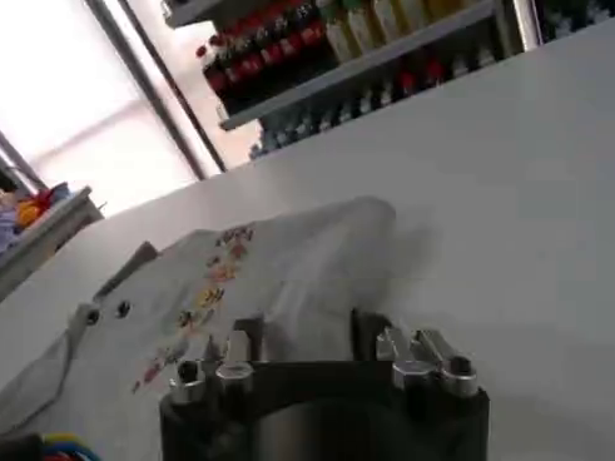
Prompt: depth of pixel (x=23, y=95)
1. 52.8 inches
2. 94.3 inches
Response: 2

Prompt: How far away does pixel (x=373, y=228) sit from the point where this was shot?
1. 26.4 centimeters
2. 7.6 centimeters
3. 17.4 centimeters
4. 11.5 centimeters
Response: 1

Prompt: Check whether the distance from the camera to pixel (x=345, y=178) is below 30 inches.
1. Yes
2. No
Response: 1

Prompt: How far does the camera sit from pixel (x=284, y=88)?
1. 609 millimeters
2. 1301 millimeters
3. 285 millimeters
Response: 2

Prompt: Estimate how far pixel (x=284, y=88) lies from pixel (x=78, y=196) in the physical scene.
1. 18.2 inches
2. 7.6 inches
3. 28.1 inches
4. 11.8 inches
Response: 3

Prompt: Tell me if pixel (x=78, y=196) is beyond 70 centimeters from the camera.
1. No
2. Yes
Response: 2

